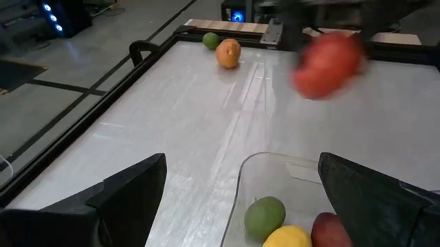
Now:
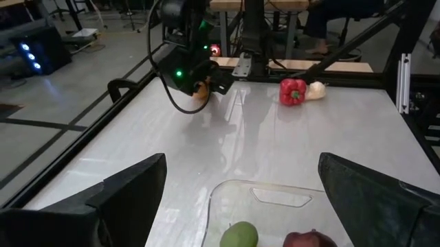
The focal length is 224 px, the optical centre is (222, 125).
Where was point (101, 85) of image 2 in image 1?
[122, 49]
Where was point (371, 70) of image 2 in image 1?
[419, 42]
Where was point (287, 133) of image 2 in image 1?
[319, 107]
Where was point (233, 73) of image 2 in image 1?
[261, 40]
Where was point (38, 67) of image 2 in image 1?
[60, 29]
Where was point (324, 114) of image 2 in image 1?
[361, 90]
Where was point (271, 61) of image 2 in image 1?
[306, 28]
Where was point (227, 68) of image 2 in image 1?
[254, 34]
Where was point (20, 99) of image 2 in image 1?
[44, 61]
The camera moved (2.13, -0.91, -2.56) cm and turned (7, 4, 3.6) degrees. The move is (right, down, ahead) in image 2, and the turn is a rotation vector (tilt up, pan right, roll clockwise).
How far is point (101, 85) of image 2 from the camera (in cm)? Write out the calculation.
In image 1: (122, 49)
Lens distortion: small
With the camera's turn undone = (122, 49) rotated by (-7, -4, -3.6) degrees = (102, 83)
Shift in y = 83 − 85 = -2 px, too small to triangulate
Depth ≈ 268.6 cm
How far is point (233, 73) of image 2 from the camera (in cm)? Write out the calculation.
In image 1: (261, 40)
Lens distortion: small
With the camera's turn undone = (261, 40) rotated by (-7, -4, -3.6) degrees = (240, 69)
Shift in x = 240 − 233 = 7 px, too small to triangulate
Depth ≈ 72.2 cm
